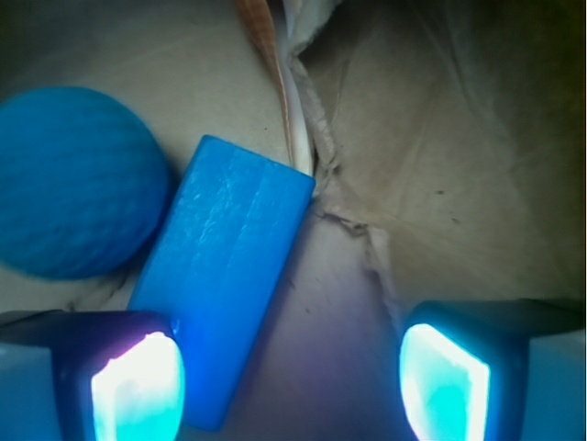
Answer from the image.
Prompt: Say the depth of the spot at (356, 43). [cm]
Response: 8.4

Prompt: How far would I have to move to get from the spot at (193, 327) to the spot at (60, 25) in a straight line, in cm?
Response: 9.6

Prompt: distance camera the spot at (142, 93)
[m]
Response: 0.086

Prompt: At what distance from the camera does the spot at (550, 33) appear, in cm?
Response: 7.1

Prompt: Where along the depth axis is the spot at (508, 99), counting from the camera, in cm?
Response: 8.2

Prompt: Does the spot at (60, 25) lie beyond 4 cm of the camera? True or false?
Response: true

